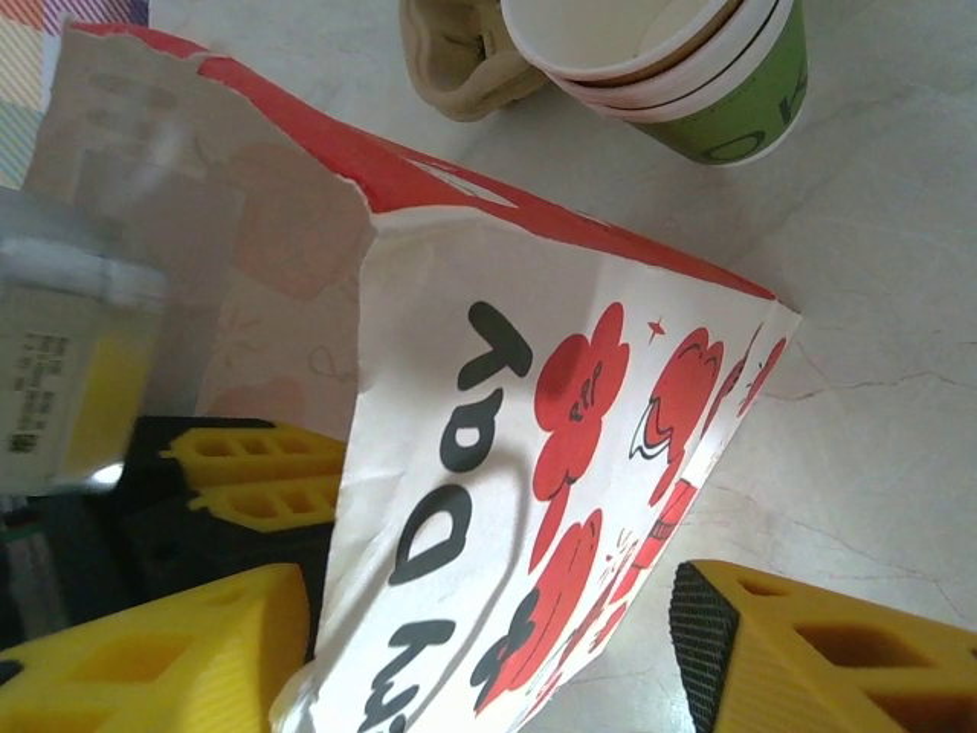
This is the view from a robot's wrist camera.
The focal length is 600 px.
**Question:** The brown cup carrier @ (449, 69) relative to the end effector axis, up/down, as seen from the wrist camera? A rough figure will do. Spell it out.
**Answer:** Up by eight centimetres.

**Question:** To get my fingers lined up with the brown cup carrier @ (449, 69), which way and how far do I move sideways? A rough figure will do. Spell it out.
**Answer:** Left by two centimetres.

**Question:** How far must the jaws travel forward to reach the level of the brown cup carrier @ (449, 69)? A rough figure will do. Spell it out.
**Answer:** Thirty-two centimetres.

